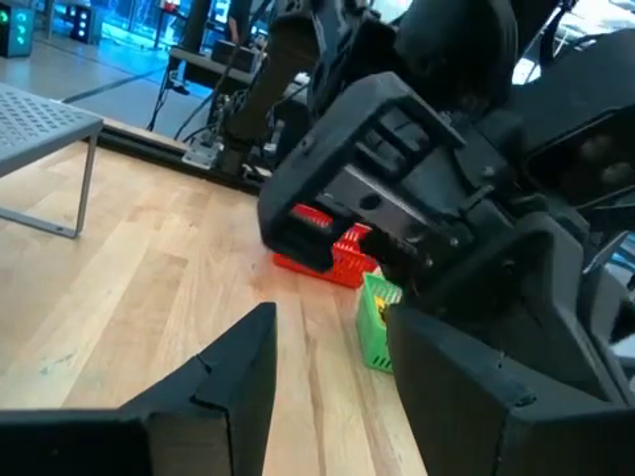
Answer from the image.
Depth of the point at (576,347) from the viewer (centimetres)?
11.8

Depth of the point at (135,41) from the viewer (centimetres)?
456.1

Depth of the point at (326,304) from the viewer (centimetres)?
52.7

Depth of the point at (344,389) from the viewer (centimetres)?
40.1

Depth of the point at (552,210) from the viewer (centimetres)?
15.1

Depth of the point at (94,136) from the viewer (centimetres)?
40.8

